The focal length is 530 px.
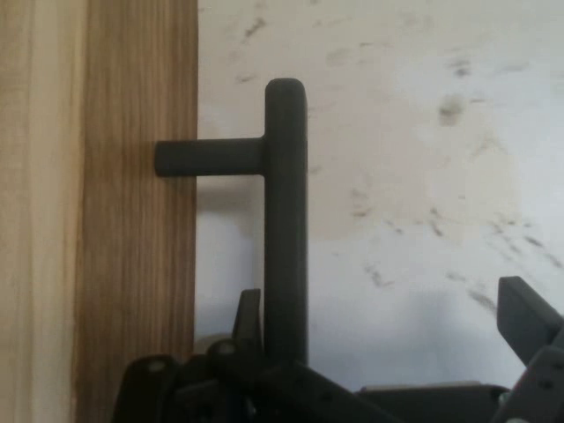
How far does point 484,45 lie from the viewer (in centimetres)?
24.9

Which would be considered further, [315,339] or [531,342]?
[315,339]

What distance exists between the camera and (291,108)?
0.612 feet

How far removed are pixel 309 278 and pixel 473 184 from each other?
0.282 ft

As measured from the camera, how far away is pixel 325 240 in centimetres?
25.0

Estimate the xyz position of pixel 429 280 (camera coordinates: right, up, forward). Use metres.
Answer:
(0.066, -0.032, 0.242)

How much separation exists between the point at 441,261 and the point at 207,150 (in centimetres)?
11.8

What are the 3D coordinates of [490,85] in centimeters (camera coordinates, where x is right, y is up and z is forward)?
(9.5, 5.8, 24.7)

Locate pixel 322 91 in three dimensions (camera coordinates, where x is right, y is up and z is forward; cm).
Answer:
(1.9, 5.8, 25.8)

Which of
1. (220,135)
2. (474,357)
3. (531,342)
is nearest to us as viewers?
(531,342)

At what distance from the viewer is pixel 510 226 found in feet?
0.784

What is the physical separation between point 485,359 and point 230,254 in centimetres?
12.4

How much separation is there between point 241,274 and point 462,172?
11.3cm

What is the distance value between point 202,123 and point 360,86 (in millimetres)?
80

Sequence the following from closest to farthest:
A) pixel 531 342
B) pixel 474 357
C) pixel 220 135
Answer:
1. pixel 531 342
2. pixel 474 357
3. pixel 220 135

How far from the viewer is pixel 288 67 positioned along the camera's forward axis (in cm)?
26.2

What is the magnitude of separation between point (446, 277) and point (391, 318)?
1.21 inches

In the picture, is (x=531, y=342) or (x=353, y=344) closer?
(x=531, y=342)

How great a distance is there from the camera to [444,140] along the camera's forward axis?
0.811ft

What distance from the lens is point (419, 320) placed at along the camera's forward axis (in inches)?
9.48

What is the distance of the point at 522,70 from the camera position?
24.5 cm

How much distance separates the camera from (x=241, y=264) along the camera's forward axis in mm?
254

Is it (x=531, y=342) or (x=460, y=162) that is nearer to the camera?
(x=531, y=342)
